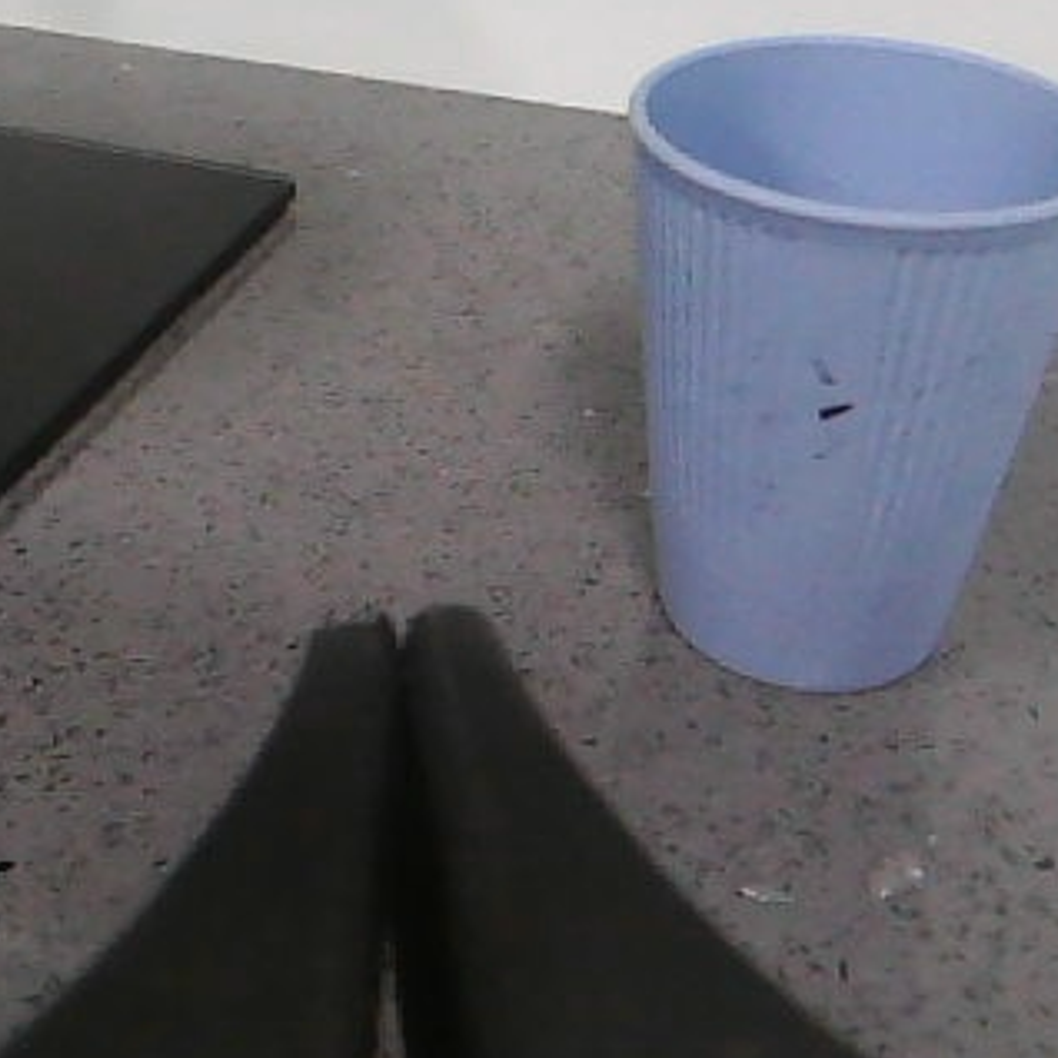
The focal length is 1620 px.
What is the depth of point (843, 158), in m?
0.322
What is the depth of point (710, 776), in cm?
29.1
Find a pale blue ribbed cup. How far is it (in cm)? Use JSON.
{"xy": [810, 543], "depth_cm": 28.7}
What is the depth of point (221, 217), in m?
0.474
